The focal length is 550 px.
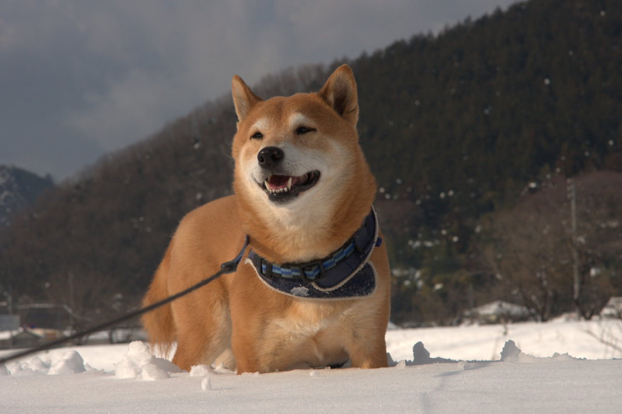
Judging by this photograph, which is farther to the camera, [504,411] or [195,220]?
[195,220]

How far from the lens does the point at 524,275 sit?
98.5 feet

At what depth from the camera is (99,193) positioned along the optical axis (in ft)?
254

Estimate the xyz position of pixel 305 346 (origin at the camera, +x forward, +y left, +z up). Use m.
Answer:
(2.90, 0.03, -0.74)

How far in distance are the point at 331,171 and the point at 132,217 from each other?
2879 inches

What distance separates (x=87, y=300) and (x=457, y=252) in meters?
37.9

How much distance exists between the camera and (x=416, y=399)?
1.71 meters

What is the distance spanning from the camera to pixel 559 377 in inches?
80.1

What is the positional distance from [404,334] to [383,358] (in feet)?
35.8

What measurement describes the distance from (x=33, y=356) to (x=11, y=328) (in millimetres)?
31105

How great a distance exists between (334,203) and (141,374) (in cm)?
136

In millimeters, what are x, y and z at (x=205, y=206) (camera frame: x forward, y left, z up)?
(4062, 781, 2)

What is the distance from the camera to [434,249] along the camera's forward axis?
6256 centimetres

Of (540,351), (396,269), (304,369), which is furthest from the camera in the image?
(396,269)

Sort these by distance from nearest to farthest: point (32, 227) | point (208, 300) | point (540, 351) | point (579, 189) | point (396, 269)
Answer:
point (208, 300)
point (540, 351)
point (579, 189)
point (396, 269)
point (32, 227)

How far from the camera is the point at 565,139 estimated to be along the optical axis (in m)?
67.1

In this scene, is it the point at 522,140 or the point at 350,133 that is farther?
the point at 522,140

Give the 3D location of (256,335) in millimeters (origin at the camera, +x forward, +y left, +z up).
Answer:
(2844, 282, -666)

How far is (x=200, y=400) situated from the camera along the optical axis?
1.90 meters

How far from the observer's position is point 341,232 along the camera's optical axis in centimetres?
283

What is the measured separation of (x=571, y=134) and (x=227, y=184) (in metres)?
42.9

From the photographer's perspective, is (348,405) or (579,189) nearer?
(348,405)

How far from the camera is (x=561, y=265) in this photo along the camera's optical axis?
2969 cm
